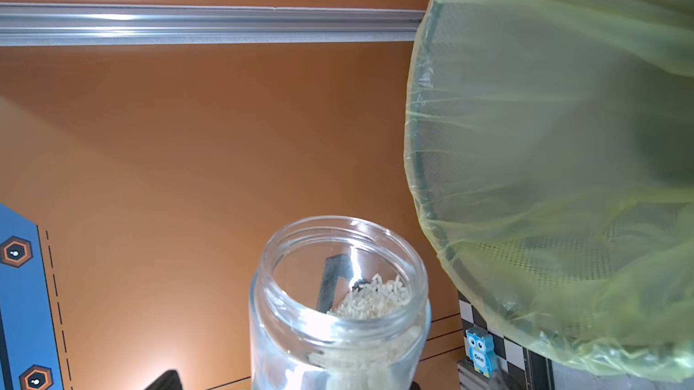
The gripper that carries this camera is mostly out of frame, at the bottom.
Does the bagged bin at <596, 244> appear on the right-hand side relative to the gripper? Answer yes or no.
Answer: yes
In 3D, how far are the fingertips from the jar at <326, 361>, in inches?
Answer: 1.3in
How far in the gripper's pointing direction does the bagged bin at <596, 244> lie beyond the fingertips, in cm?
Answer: 14.6cm
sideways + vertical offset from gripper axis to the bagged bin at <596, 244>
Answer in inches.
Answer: right by 8.2in / down by 1.7in
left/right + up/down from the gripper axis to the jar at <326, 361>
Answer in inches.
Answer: left by 0.2in / down by 0.8in
